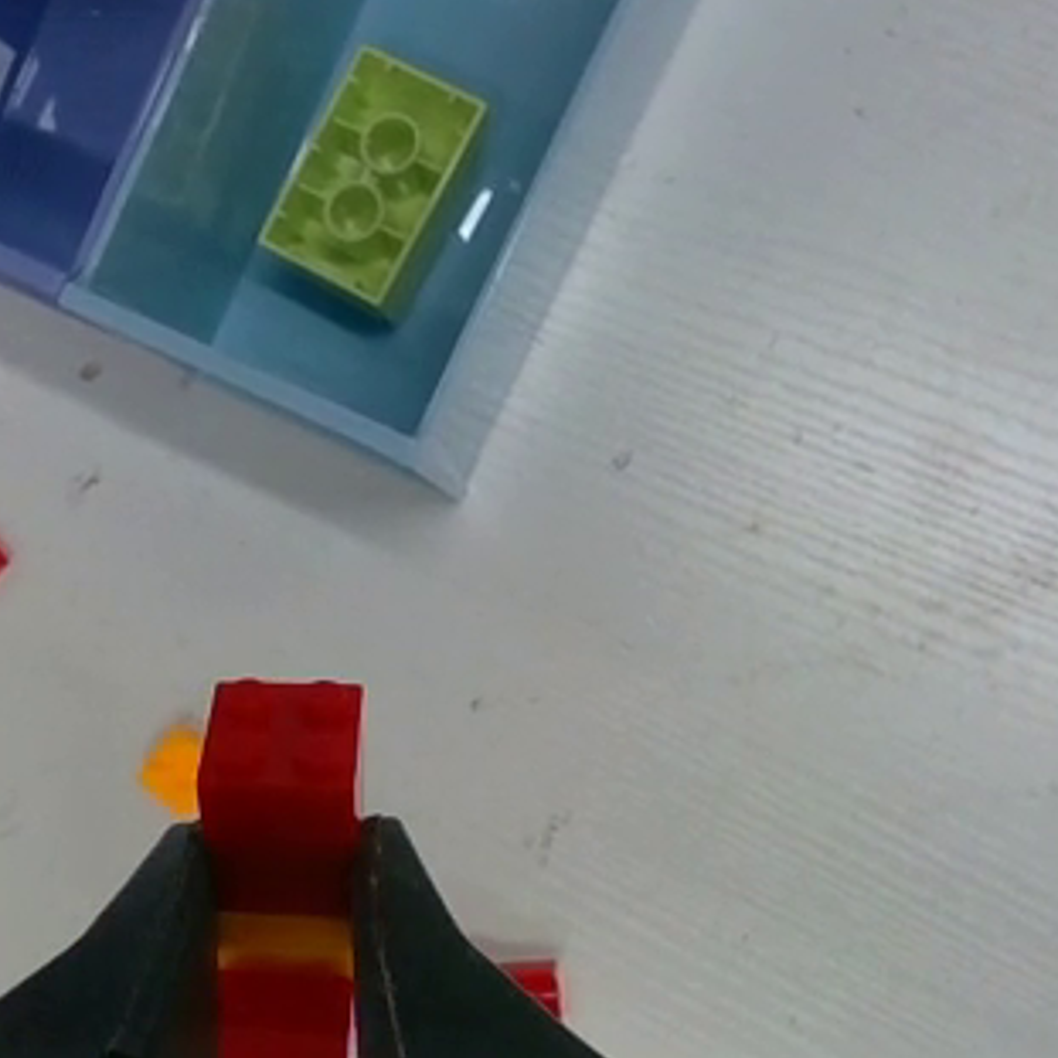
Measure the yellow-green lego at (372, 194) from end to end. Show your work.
Actual size ≈ 4.8 cm
Edges: (326, 284), (433, 79)
Size in pixels = sqrt((433 - 326)^2 + (284 - 79)^2) = 231 px
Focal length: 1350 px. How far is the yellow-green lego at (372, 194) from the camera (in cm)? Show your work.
Depth = focal length * actual size / size in pixels = 1350 * 4.8 / 231 = 28.1 cm
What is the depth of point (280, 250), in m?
0.288
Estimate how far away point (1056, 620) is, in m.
0.284
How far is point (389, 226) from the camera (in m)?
0.287
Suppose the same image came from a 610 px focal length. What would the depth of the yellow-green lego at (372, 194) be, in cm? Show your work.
Depth = focal length * actual size / size in pixels = 610 * 4.8 / 231 = 12.7 cm
